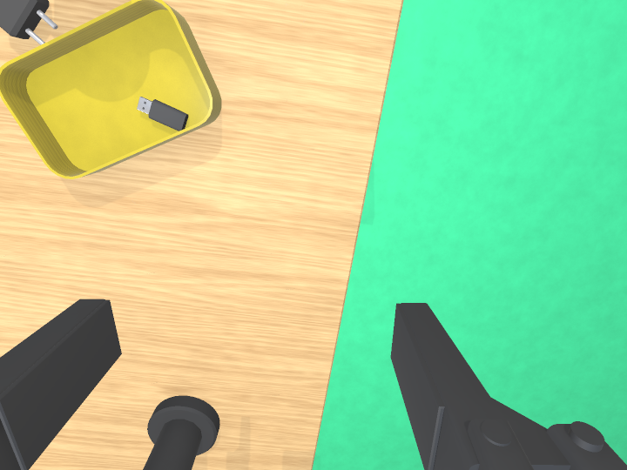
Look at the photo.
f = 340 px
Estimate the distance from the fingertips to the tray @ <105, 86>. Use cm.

roughly 32.0 centimetres

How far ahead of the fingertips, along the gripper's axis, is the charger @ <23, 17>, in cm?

roughly 23.7 centimetres

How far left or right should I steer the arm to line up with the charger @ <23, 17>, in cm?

22.4 centimetres left

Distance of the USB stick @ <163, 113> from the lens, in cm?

roughly 31.6 centimetres

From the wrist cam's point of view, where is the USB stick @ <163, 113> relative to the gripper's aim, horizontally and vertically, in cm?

12.3 centimetres left; 6.1 centimetres up

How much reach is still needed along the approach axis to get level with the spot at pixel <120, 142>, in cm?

roughly 25.4 centimetres

